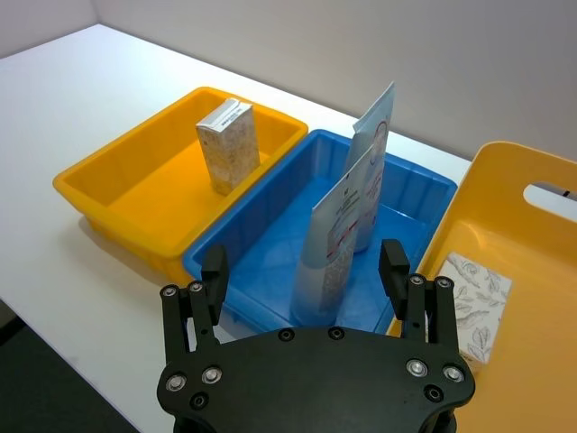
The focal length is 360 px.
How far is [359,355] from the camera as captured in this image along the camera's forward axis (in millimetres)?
115

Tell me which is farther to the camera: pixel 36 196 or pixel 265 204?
pixel 36 196

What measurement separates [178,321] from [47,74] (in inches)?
28.67

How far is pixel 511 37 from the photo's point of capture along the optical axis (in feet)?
1.211

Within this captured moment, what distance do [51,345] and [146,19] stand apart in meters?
0.662

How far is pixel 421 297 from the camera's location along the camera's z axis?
0.144m

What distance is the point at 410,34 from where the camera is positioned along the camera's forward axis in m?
0.434

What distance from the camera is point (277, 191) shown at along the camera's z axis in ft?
1.346

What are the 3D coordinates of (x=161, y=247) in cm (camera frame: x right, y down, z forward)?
(-11.6, 3.0, 32.0)

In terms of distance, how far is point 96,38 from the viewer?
0.757 m

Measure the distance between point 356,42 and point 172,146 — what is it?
0.974 ft

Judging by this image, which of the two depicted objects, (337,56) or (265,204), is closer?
(265,204)

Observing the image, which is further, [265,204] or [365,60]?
[365,60]

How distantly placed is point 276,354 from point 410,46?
1.460ft

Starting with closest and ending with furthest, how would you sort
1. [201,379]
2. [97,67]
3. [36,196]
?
[201,379] → [36,196] → [97,67]

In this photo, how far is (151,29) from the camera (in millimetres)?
738

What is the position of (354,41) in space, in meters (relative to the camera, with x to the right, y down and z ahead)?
(0.089, -0.239, 0.488)

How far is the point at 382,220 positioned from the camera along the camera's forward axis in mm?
426

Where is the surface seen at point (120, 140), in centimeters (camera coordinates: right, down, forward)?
(-21.4, -9.3, 44.2)

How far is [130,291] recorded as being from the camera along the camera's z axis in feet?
1.227

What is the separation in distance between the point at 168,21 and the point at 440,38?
0.533 metres

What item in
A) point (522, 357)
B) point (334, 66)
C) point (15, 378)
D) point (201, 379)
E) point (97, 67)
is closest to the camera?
point (201, 379)

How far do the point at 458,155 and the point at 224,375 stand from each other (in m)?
0.501
